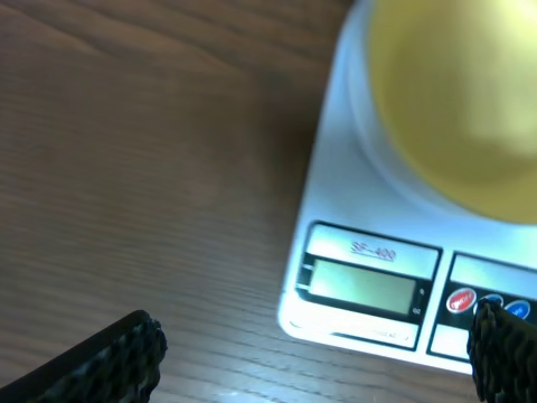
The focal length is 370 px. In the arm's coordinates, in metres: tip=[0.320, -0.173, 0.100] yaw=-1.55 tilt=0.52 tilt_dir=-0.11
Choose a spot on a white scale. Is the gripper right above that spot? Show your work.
White scale: pixel (398, 259)
Where the gripper would land: (301, 280)
Error right in the image ≈ 0.048 m
Error up in the image ≈ 0.011 m
Image right, in the arm's axes = (cos(yaw), sin(yaw)) = (cos(-1.55), sin(-1.55)) = (0.021, -1.000)
Image up, in the arm's axes = (-sin(yaw), cos(yaw)) = (1.000, 0.021)
Move = error right × image right + error up × image up = 0.048 × (0.021, -1.000) + 0.011 × (1.000, 0.021) = (0.012, -0.048) m
Goal = tip + move = (0.320, -0.173) + (0.012, -0.048) = (0.332, -0.221) m
Distance to move = √(0.012² + (-0.048)²) = 0.049 m
Lined up (within 0.02 m)? 0.049 ≥ 0.02, so no
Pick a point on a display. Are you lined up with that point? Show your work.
Display: pixel (347, 283)
Where the gripper would land: (301, 280)
Error right in the image ≈ 0.023 m
Error up in the image ≈ -0.001 m
Image right, in the arm's axes = (cos(yaw), sin(yaw)) = (cos(-1.55), sin(-1.55)) = (0.021, -1.000)
Image up, in the arm's axes = (-sin(yaw), cos(yaw)) = (1.000, 0.021)
Move = error right × image right + error up × image up = 0.023 × (0.021, -1.000) + (-0.001) × (1.000, 0.021) = (-0.001, -0.023) m
Goal = tip + move = (0.320, -0.173) + (-0.001, -0.023) = (0.319, -0.196) m
Distance to move = √((-0.001)² + (-0.023)²) = 0.023 m
Lined up (within 0.02 m)? 0.023 ≥ 0.02, so no
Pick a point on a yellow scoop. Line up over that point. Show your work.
Yellow scoop: pixel (520, 84)
Where the gripper would land: (301, 280)
Error right in the image ≈ 0.100 m
Error up in the image ≈ 0.094 m
Image right, in the arm's axes = (cos(yaw), sin(yaw)) = (cos(-1.55), sin(-1.55)) = (0.021, -1.000)
Image up, in the arm's axes = (-sin(yaw), cos(yaw)) = (1.000, 0.021)
Move = error right × image right + error up × image up = 0.100 × (0.021, -1.000) + 0.094 × (1.000, 0.021) = (0.096, -0.098) m
Goal = tip + move = (0.320, -0.173) + (0.096, -0.098) = (0.416, -0.271) m
Distance to move = √(0.096² + (-0.098)²) = 0.137 m
Lined up to begin with (within 0.02 m)? 0.137 ≥ 0.02, so no
